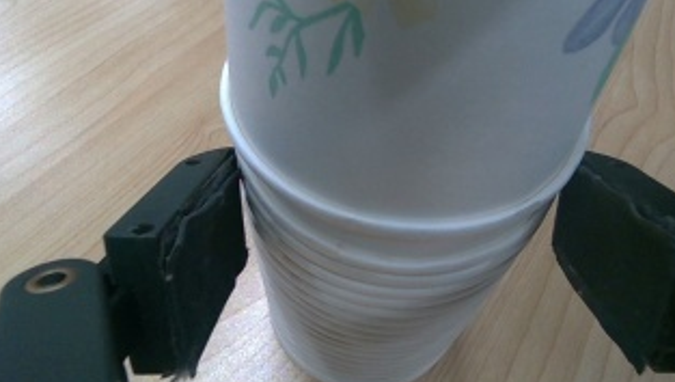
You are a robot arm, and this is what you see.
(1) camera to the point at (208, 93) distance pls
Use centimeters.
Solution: 23.9 cm
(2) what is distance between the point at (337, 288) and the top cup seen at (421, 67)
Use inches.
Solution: 1.9 in
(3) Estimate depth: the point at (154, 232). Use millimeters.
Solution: 73 mm
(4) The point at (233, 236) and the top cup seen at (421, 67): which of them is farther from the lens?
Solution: The point at (233, 236)
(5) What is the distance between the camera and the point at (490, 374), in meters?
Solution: 0.164 m
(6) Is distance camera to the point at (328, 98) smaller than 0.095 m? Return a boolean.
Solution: True
